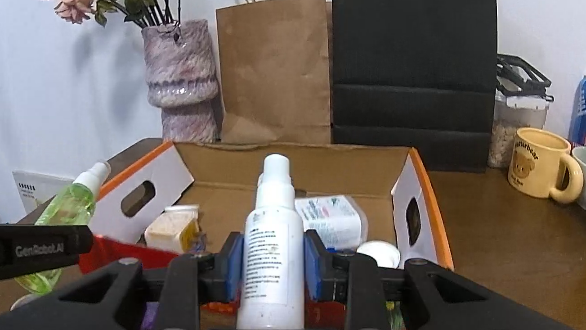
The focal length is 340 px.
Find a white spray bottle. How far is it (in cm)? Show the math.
Position in the image: (272, 249)
Endpoints: (243, 242), (303, 242)
Size in pixels = 303 - 243 = 60 px
Actual size: about 2.4 cm
Distance = focal length * actual size / size in pixels = 340 * 2.4 / 60 = 13.6 cm
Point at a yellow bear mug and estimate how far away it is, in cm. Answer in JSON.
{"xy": [542, 168], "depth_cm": 35.2}
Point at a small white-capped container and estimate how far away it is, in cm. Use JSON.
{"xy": [173, 229], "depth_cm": 31.3}
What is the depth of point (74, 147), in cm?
85.3
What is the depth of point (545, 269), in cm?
24.3
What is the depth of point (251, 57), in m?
0.559
